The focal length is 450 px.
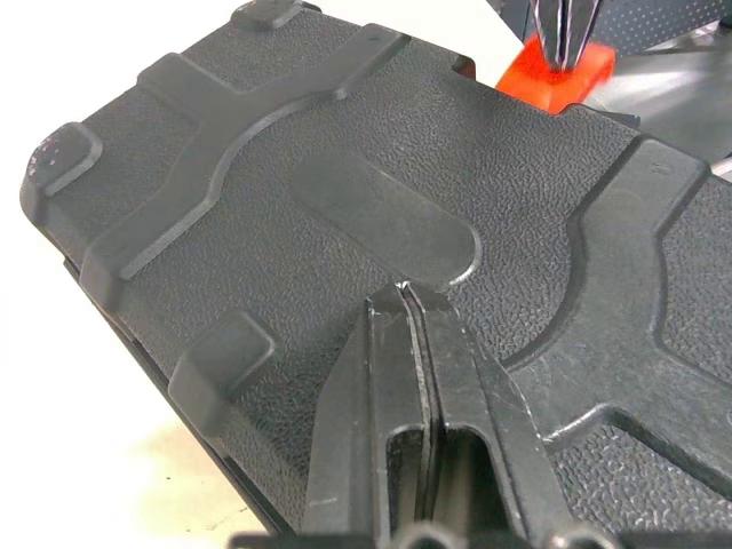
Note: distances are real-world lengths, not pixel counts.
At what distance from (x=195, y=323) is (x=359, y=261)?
45 mm

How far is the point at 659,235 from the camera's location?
110 mm

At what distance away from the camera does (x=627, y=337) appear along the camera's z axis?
9.7 centimetres

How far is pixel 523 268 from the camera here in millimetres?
109

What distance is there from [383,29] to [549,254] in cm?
10.2

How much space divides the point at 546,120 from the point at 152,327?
0.404 ft

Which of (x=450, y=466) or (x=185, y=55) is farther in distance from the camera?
(x=185, y=55)

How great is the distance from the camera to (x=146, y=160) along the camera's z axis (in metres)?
0.145

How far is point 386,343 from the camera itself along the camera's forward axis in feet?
0.335

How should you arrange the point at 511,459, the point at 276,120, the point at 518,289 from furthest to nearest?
1. the point at 276,120
2. the point at 518,289
3. the point at 511,459

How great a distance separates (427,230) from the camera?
0.118 m

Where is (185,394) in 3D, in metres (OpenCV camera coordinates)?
(-0.044, 0.029, 0.110)

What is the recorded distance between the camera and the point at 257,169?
13.7 centimetres

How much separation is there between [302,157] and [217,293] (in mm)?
49

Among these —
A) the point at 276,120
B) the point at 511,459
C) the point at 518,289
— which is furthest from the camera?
the point at 276,120

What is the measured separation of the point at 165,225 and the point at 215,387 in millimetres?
52

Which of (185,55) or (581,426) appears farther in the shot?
(185,55)

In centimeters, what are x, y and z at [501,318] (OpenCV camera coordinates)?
(2.9, 1.0, 10.0)

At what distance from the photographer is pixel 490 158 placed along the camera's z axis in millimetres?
128

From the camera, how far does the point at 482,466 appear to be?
7.0 cm

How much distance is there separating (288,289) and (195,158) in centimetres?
5.9

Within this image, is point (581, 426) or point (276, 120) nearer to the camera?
point (581, 426)

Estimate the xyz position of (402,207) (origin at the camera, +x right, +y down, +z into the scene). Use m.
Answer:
(0.009, -0.018, 0.123)
